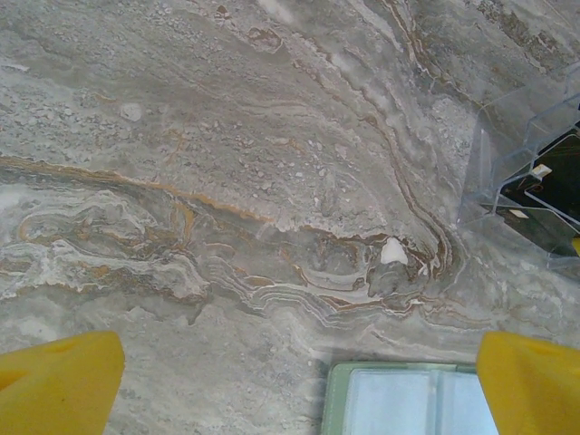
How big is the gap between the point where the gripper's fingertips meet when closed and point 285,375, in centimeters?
12.2

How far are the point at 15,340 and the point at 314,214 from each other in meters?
0.162

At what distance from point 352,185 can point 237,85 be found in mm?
95

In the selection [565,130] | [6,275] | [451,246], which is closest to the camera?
[6,275]

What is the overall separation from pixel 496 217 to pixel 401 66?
0.135 meters

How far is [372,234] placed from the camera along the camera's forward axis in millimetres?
234

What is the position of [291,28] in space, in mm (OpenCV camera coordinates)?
(-2, -123, 230)

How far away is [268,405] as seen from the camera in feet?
0.645

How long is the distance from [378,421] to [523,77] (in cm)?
30.4

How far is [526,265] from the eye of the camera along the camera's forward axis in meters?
0.283

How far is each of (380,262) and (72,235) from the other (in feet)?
0.580

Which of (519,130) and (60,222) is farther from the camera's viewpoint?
(519,130)

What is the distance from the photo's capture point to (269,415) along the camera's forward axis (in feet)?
0.643

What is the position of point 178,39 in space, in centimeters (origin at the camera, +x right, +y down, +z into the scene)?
(-6.7, -10.2, 20.2)

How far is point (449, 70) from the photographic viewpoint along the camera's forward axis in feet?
0.910

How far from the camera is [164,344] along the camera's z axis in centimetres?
18.1

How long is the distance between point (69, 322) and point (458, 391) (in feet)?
0.798

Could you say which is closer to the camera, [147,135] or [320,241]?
[147,135]

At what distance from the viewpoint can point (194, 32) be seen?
0.206 meters

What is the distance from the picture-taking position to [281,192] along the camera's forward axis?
0.702 ft

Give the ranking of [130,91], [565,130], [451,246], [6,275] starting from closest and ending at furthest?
[6,275], [130,91], [565,130], [451,246]

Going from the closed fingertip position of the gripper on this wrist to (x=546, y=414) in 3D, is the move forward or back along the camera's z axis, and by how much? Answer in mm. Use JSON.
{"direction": "back", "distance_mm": 24}

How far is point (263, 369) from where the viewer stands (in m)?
0.198

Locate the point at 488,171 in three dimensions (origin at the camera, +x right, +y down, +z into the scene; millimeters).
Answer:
(153, -37, 279)

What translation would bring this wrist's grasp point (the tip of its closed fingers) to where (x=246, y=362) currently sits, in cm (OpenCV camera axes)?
(-2.7, 4.5, 10.2)

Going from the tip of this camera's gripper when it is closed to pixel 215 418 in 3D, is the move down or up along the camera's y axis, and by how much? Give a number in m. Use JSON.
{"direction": "down", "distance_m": 0.070}
